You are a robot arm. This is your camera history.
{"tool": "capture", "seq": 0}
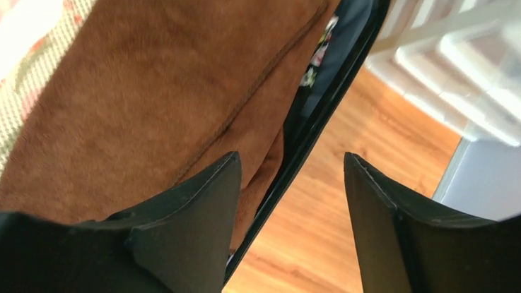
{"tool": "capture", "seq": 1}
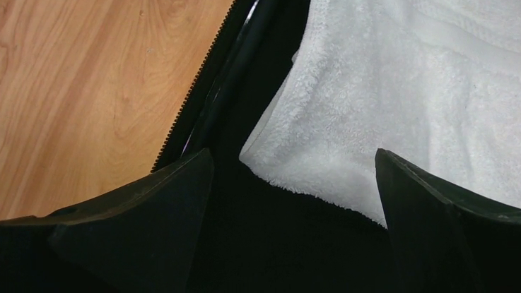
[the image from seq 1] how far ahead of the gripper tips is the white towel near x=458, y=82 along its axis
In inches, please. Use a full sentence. Counting only the direction the gripper points, the white towel near x=458, y=82 is ahead of the jaw tips by 2.7 in.
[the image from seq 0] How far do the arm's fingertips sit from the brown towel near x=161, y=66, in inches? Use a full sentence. The straight-line distance between the gripper tips and the brown towel near x=161, y=66 is 7.2 in.
